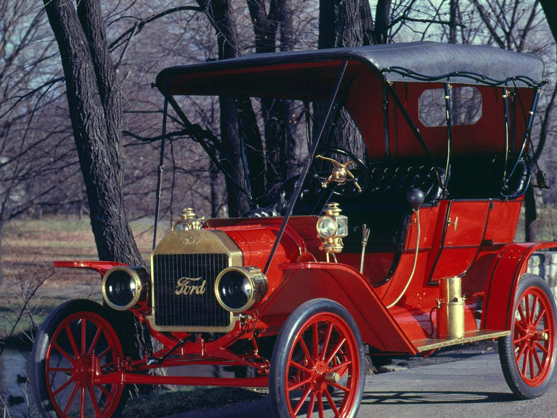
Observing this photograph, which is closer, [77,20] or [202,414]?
[202,414]

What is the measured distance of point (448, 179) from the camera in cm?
763

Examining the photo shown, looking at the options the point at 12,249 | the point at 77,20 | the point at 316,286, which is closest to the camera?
the point at 316,286

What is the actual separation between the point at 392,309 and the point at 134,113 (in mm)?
10122

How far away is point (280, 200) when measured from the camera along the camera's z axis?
26.9ft

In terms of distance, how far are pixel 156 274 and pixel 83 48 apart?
14.2 ft

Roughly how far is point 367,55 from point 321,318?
178 centimetres

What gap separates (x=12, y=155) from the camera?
1075 inches

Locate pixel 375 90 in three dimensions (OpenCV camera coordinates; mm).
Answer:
(866, -1054, 8723)

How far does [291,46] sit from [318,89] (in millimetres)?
6052

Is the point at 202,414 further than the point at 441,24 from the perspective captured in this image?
No

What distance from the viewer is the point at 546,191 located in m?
65.5

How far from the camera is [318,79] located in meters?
8.22

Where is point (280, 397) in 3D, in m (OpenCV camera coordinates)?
(0.01, 1.08, 5.64)

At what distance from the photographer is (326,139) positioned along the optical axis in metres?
9.35

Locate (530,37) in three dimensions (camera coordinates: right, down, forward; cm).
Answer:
(643, -438, 2491)

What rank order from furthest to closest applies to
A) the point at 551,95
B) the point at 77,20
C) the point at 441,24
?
1. the point at 551,95
2. the point at 441,24
3. the point at 77,20

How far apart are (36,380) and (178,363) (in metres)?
0.91

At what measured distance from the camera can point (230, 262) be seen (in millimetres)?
6226

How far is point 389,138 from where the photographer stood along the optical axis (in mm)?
8726

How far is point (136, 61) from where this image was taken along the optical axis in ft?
71.1

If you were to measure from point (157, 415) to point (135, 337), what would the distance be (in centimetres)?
280

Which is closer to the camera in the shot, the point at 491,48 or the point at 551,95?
the point at 491,48
